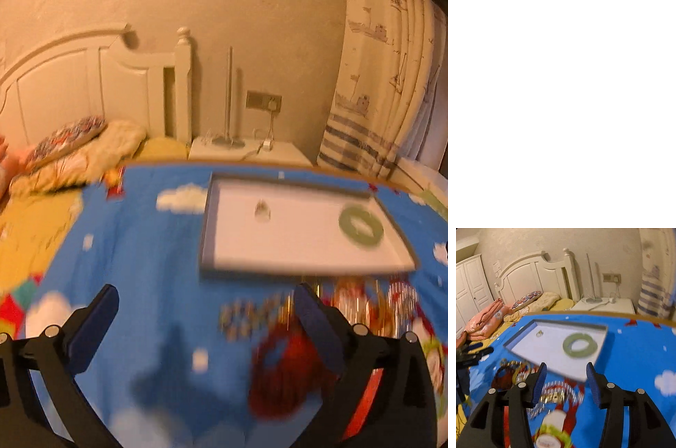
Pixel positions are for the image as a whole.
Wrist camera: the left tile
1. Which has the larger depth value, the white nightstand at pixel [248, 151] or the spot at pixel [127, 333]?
The white nightstand at pixel [248, 151]
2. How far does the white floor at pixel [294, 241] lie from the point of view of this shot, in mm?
About 246 millimetres
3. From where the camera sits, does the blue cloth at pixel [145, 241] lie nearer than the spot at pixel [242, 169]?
Yes
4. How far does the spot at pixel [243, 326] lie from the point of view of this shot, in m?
About 0.16 metres
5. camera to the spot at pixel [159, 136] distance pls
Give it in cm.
About 95 centimetres
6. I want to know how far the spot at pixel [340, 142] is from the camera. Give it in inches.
About 28 inches
